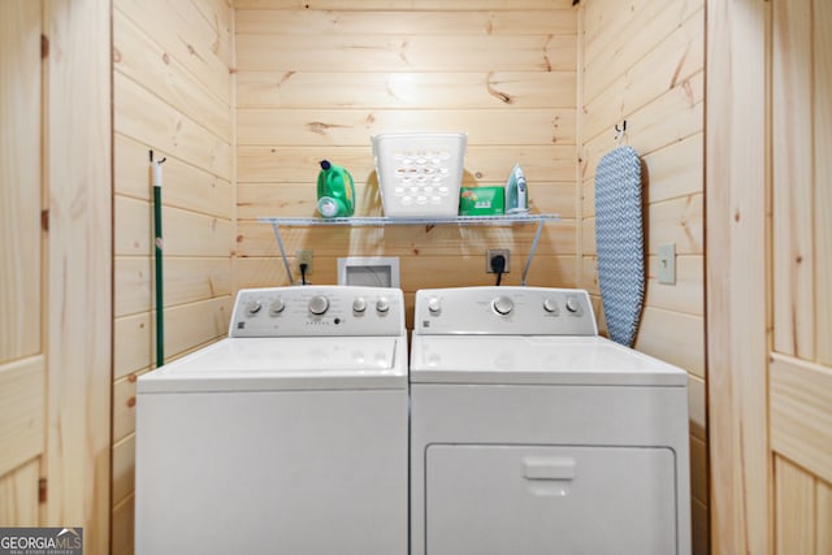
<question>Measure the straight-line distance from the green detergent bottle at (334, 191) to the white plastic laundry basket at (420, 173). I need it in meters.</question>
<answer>0.4m</answer>
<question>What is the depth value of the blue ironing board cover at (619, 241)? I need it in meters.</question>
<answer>1.8m</answer>
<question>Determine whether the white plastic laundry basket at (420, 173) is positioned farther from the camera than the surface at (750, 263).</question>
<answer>yes</answer>
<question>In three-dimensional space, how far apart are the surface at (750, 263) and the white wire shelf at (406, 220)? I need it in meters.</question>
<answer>1.2m</answer>
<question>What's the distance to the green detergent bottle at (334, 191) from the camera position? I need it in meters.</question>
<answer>2.1m</answer>
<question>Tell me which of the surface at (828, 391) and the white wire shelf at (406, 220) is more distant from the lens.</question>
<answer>the white wire shelf at (406, 220)</answer>
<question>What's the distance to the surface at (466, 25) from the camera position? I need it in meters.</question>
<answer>2.2m</answer>
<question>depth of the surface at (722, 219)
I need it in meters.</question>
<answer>1.4m</answer>
